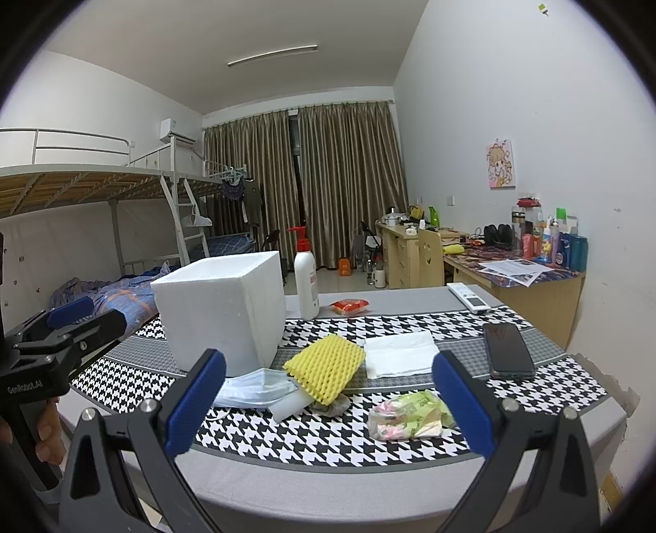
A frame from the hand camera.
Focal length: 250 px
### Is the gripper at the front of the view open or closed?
Open

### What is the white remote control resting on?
The white remote control is resting on the cloth-covered table in front.

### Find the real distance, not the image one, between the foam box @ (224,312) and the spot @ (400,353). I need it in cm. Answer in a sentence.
distance from the foam box @ (224,312) to the spot @ (400,353) is roughly 27.0 cm

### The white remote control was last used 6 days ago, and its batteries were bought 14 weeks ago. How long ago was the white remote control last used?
6 days ago

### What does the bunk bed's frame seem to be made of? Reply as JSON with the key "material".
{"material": "metal"}

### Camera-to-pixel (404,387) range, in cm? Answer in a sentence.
The distance from the camera to pixel (404,387) is 30.4 cm.

